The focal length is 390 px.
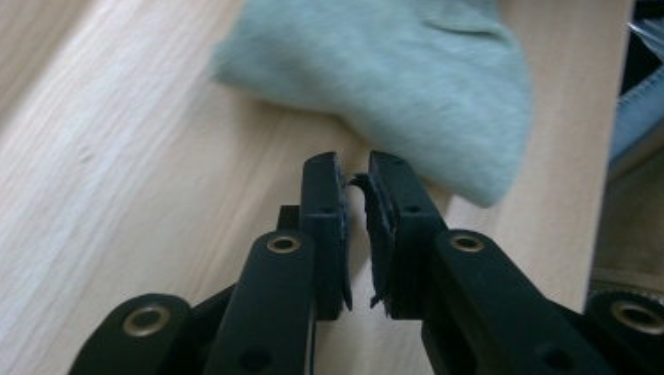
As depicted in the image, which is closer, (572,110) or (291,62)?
(291,62)

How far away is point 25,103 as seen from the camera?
102 millimetres

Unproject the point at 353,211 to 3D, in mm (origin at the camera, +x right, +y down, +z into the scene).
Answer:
(6, 6, 102)

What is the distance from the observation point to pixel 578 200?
0.428 ft

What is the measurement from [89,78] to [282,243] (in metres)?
0.079

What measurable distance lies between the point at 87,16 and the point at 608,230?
0.221 meters

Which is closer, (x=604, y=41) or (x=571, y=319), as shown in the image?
(x=571, y=319)

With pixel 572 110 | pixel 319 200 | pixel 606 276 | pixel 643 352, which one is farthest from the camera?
pixel 606 276

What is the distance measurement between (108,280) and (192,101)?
53 mm

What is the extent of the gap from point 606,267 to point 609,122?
6.4cm

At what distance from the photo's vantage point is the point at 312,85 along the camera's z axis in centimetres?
9.2

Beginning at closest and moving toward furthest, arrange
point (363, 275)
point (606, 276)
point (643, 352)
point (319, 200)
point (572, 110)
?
point (643, 352) → point (319, 200) → point (363, 275) → point (572, 110) → point (606, 276)

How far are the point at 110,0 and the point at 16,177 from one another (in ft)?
0.191

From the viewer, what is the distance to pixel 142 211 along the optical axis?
0.332 ft

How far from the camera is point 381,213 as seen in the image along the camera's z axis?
0.085m

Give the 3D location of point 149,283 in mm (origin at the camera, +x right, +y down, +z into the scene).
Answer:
(-47, 25, 97)

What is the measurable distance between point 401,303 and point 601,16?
0.497 feet

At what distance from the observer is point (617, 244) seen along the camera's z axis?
0.552ft

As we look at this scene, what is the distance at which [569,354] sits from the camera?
4.9cm

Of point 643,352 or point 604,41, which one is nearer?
point 643,352

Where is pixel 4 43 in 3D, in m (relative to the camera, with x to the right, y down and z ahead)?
(-0.091, -0.040, 0.105)

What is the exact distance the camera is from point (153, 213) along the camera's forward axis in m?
0.102

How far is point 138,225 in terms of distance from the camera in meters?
0.100
